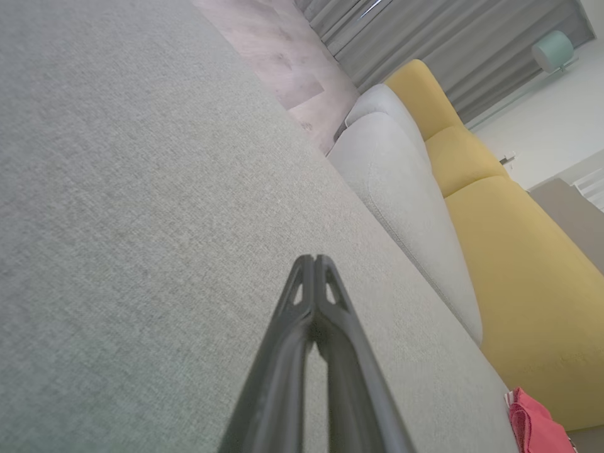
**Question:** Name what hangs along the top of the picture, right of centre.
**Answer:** Grey curtains

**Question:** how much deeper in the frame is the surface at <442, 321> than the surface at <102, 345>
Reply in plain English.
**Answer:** Around 28.8 cm deeper.

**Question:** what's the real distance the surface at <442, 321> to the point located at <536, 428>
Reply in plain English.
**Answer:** About 21.8 cm apart.

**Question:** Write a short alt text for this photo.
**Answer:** Tilted view of a sofa with yellow cushions

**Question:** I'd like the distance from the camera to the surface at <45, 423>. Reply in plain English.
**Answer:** 10.0 cm, roughly.

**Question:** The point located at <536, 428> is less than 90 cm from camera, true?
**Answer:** yes

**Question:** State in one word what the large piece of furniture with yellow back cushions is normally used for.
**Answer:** Sitting

